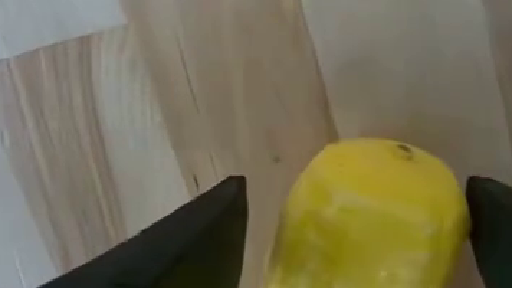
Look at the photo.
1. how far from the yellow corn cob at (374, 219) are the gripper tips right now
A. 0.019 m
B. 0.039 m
A
